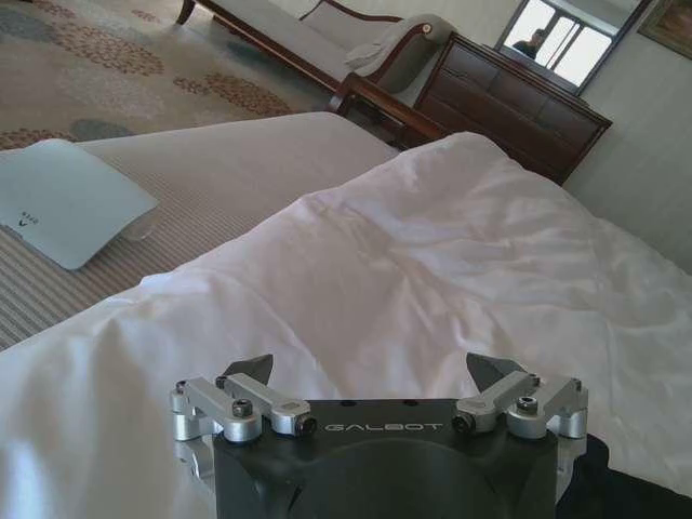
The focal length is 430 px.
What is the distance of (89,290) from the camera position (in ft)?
1.68

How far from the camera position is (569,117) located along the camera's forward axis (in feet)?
8.38

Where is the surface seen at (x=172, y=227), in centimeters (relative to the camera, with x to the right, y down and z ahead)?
(-27.8, -6.0, 67.7)

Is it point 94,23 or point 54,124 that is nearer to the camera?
point 54,124

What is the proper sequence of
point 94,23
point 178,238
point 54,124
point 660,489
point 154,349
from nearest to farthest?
point 154,349 → point 660,489 → point 178,238 → point 54,124 → point 94,23

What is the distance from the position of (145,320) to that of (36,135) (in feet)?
4.96

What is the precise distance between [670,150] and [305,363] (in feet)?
11.02

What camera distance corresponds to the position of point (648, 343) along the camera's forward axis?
2.325ft

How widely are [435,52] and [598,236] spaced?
6.989 feet

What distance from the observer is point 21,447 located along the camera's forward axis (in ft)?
0.65

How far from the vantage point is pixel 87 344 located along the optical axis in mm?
252

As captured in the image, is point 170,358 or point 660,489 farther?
point 660,489

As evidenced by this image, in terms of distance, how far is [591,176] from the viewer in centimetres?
301.0

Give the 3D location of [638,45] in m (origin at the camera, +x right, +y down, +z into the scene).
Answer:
(1.820, -1.374, 2.660)

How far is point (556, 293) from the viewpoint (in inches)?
27.16

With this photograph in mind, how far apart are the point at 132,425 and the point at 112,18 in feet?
9.96

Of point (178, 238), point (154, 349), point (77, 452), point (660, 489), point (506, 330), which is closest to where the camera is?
point (77, 452)

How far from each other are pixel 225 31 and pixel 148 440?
12.627 ft

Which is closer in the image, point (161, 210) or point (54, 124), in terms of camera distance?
point (161, 210)

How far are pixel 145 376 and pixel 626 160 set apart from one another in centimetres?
341.6

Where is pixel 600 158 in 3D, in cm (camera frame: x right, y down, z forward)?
(175.6, -74.2, 295.0)

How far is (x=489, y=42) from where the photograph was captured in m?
2.95

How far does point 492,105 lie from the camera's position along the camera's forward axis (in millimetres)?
2695
